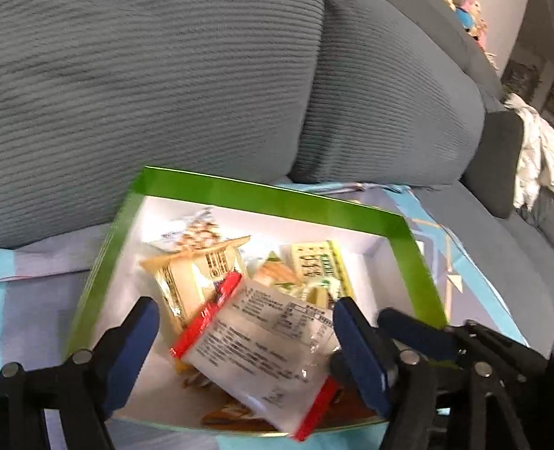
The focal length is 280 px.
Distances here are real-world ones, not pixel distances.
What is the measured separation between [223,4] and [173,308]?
0.241 m

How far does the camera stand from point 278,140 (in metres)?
0.323

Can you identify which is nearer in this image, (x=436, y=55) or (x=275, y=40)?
(x=275, y=40)

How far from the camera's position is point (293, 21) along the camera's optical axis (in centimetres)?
22.6

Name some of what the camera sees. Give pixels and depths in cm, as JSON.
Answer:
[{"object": "green box", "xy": [275, 198], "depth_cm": 25.8}]

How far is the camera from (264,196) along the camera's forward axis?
0.256 metres

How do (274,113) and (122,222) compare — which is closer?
(122,222)

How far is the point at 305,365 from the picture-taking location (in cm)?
13.0

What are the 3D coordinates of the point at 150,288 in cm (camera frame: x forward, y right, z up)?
(21.5, -10.7, -5.4)

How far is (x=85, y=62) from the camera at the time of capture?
13.7 centimetres

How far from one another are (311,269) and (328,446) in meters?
0.164

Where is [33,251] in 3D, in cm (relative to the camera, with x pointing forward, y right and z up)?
(18.1, -22.1, -2.4)

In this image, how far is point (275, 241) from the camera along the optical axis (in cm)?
29.0

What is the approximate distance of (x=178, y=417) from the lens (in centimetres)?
15.2

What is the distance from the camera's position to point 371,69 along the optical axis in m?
0.318

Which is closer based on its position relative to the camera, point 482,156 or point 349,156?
point 349,156

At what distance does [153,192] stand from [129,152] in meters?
0.049

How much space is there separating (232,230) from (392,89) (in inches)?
11.85
